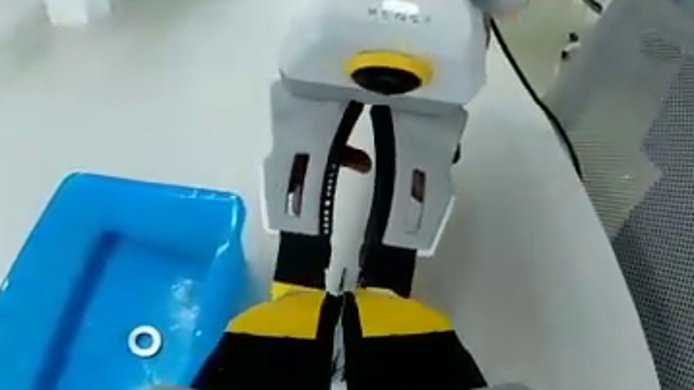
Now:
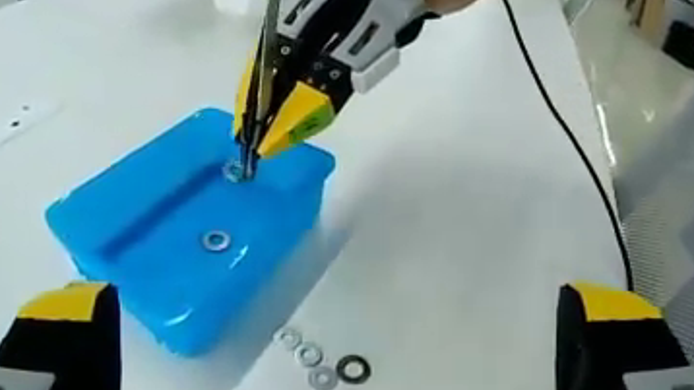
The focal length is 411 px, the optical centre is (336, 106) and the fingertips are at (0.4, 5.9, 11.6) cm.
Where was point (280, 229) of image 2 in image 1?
[209, 302]
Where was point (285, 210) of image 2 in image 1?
[207, 274]
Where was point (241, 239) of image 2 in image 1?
[172, 331]
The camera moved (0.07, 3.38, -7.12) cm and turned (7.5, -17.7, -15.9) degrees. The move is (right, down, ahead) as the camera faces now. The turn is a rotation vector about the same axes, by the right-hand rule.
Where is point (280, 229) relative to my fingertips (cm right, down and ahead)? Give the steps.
In image 1: (209, 302)
Lens distortion: too large to triangulate
Depth ≈ 24.0 cm
Right of the camera ≈ -3.4 cm
Down from the camera ≈ 7.5 cm
Offset = (right, down, depth) - fingertips = (-3.4, 7.5, 24.0) - (0.4, 5.9, 11.6) = (-3.8, 1.6, 12.4) cm
Would the fingertips close on that exact spot? no
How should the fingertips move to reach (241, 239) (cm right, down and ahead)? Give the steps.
In image 1: (172, 331)
Lens distortion: too large to triangulate
Depth ≈ 27.0 cm
Right of the camera ≈ -6.6 cm
Down from the camera ≈ 9.3 cm
Offset = (right, down, depth) - fingertips = (-6.6, 9.3, 27.0) - (0.4, 5.9, 11.6) = (-7.0, 3.4, 15.4) cm
Would the fingertips close on that exact spot? no
